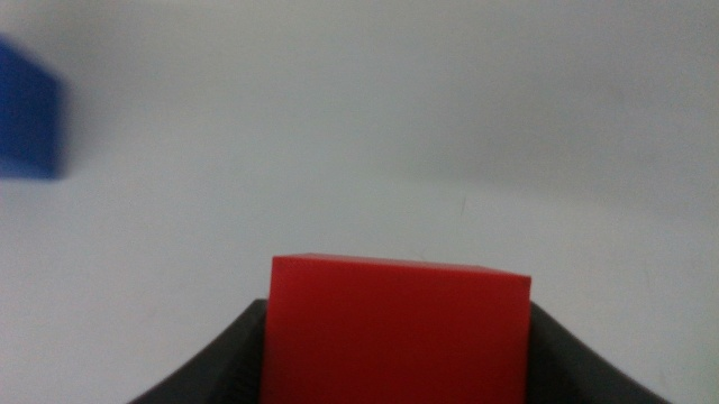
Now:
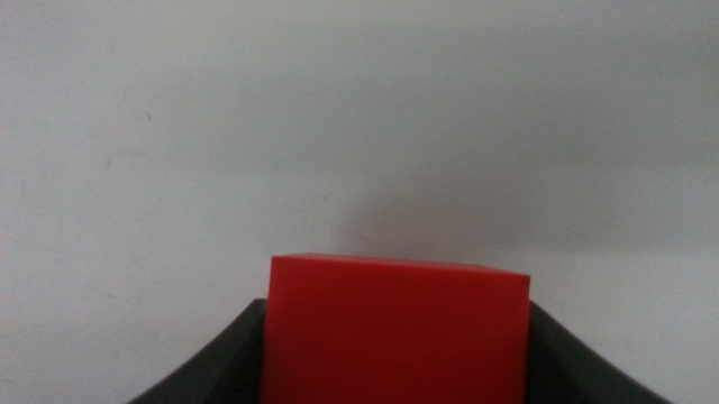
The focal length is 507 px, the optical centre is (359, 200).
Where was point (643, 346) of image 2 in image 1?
out of view
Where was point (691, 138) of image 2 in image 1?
hidden
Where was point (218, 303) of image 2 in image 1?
out of view
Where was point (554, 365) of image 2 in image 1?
on the gripper
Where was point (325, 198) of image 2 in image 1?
hidden
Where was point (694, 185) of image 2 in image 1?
hidden
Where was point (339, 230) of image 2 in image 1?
hidden
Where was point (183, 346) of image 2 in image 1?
out of view
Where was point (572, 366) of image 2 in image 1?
on the gripper
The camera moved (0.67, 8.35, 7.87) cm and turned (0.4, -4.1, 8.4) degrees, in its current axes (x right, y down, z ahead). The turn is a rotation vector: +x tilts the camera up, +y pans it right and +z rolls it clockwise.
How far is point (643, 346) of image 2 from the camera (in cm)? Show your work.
Same point in image 1: out of view, so can't triangulate
Depth ≈ 16.0 cm
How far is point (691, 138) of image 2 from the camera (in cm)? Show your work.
Same point in image 1: hidden, so can't triangulate
Depth ≈ 16.9 cm
